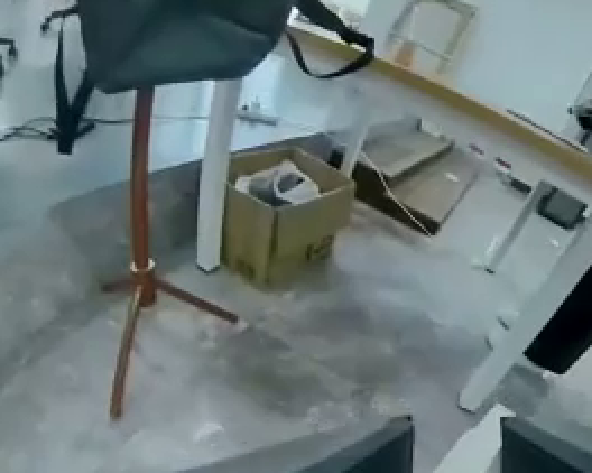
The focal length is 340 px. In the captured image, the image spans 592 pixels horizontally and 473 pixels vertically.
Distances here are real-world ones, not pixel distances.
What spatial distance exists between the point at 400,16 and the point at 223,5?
3.49 m

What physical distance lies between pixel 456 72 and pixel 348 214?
2.71 m

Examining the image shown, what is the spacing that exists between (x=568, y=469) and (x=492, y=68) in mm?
3714

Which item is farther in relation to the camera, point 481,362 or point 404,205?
point 404,205

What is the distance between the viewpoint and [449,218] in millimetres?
1936

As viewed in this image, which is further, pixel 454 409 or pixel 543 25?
pixel 543 25

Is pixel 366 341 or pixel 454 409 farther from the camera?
pixel 366 341

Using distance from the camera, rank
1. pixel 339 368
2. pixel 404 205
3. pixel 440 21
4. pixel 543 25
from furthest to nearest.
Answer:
pixel 440 21, pixel 543 25, pixel 404 205, pixel 339 368

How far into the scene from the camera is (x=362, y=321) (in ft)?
3.62

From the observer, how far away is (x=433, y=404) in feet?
2.79

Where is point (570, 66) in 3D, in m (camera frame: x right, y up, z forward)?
(2.424, 1.767, 2.318)

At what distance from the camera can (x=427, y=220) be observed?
1.66 meters

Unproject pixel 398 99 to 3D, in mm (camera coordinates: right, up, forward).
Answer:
(177, 267, 615)

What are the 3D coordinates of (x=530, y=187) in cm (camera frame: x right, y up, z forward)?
(237.2, 57.1, 293.5)

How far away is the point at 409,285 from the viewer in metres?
1.31

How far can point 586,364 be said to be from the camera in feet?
3.26

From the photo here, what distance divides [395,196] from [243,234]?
3.172 ft

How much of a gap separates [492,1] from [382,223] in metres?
2.78

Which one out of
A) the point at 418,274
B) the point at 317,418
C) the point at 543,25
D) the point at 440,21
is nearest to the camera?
the point at 317,418

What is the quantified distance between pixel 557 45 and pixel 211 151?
3339 millimetres

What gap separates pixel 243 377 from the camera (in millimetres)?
888

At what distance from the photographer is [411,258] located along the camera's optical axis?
4.843 ft

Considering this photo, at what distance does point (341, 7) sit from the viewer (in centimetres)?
377.0
